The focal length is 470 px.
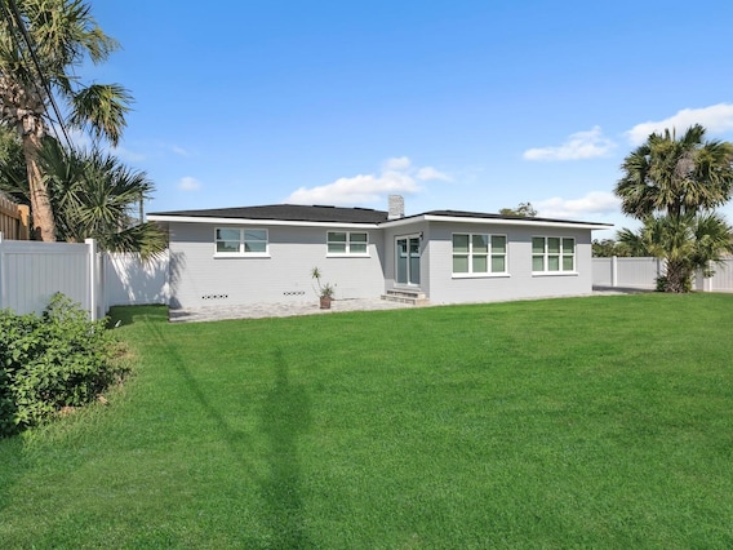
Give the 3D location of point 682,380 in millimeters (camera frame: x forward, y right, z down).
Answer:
(5429, 3622, 1206)

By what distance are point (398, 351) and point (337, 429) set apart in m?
3.31

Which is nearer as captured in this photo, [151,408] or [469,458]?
[469,458]

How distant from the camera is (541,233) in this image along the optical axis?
1784 cm

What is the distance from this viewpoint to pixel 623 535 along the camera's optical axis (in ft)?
8.04

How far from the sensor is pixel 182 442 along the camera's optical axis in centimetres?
377

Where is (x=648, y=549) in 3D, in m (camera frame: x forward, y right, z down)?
(2.34, 1.39, 1.36)

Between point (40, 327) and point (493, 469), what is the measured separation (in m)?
4.25

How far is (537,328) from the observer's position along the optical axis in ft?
30.6

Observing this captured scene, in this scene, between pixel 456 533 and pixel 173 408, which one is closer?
pixel 456 533

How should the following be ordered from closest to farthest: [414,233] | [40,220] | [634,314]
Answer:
[40,220] < [634,314] < [414,233]

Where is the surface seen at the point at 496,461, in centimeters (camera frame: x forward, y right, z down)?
(334, 92, 132)

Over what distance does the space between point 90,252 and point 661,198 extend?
20463 millimetres

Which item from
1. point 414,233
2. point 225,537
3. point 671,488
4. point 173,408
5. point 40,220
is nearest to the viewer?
point 225,537

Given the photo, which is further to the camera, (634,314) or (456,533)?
(634,314)

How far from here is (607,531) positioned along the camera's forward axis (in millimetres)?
2480

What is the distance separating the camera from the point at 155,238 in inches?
418

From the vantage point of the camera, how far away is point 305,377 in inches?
228

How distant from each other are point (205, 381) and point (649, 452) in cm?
458

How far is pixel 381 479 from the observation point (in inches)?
121

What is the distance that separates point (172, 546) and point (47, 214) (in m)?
8.69

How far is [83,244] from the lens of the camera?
808 cm

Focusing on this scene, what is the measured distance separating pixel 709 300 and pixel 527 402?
14.3 meters
